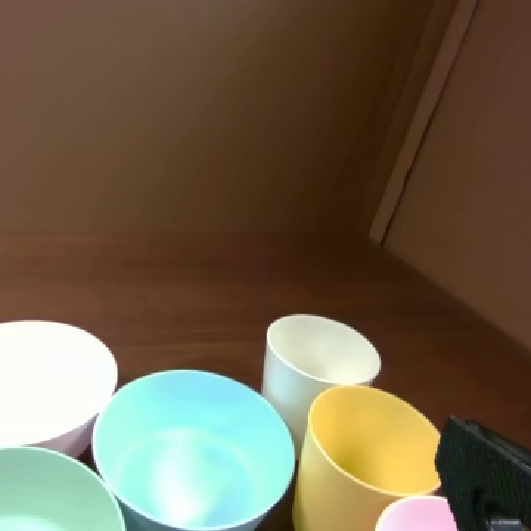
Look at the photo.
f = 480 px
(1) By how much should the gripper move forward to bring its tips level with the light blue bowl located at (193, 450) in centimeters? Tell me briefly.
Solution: 17.6cm along the approach axis.
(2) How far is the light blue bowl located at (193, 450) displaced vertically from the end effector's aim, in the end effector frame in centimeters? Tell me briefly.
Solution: 18.4cm down in the wrist view.
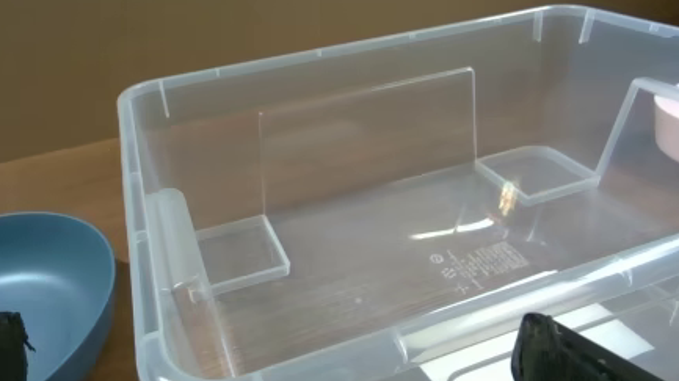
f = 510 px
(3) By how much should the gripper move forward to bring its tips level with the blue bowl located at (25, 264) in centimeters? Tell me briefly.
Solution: 24.3cm along the approach axis.
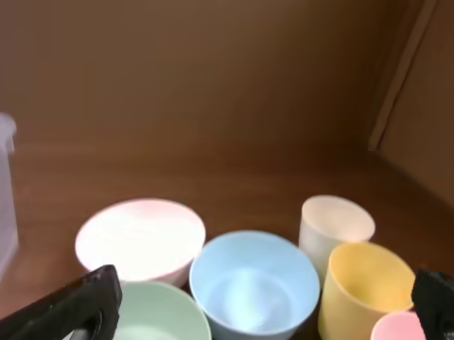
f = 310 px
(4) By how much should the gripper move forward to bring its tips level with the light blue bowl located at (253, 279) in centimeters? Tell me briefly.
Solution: 18.3cm along the approach axis.
